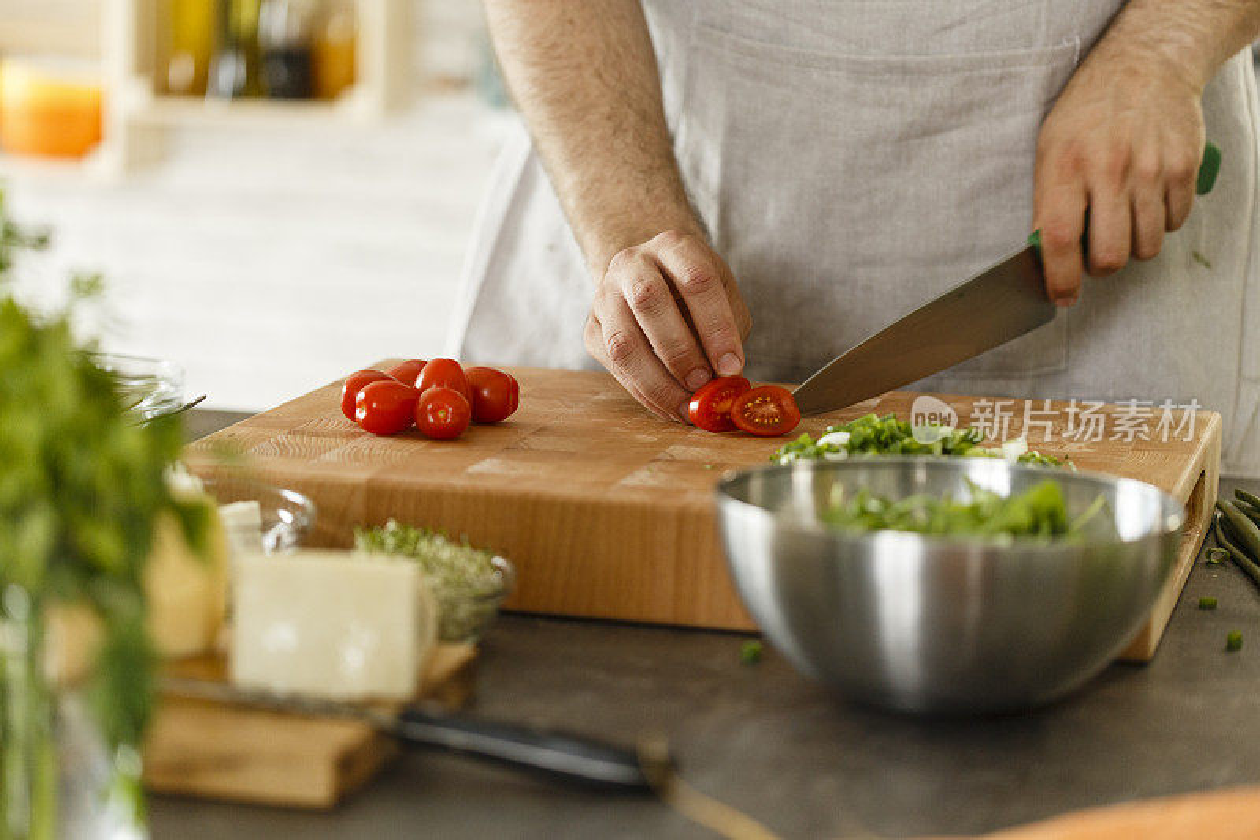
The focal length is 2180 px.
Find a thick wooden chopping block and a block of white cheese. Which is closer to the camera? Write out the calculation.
Thick wooden chopping block: at (629, 487), depth: about 110.9 cm
Block of white cheese: at (331, 624), depth: about 84.8 cm
Depths: 84.8 < 110.9
Closer: block of white cheese
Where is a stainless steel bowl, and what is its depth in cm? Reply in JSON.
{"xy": [945, 583], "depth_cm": 84.0}
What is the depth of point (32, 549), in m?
0.720
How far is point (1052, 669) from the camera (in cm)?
87.0
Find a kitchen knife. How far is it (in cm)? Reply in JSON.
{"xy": [457, 735], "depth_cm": 81.6}
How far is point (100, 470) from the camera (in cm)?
72.9
